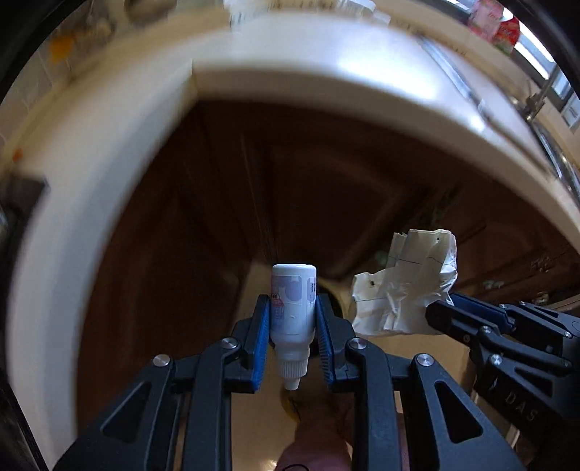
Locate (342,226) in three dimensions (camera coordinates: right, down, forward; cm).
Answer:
(9.0, -3.2, 36.9)

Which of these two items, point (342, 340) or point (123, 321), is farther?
point (123, 321)

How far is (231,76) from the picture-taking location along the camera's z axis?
149mm

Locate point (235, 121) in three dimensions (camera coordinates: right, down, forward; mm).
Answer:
(-54, -128, 201)

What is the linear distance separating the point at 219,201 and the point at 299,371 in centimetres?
28.7

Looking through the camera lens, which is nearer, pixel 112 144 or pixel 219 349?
pixel 219 349

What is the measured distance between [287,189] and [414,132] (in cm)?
19.7

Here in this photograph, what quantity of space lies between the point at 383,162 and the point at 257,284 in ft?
2.12

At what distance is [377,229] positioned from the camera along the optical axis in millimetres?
341

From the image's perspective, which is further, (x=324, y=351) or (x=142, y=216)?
(x=142, y=216)

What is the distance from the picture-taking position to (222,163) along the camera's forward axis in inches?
10.95

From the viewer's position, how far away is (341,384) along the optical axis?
0.223ft

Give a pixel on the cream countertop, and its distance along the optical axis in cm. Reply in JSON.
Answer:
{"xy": [326, 73], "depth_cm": 13.9}

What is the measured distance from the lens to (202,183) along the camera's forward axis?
25.8 cm

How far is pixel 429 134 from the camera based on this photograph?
148 millimetres

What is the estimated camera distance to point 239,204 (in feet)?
1.29

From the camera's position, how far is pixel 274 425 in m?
0.60

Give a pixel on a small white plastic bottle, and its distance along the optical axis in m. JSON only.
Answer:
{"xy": [293, 308], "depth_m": 0.110}

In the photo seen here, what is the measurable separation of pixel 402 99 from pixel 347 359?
7.23 inches
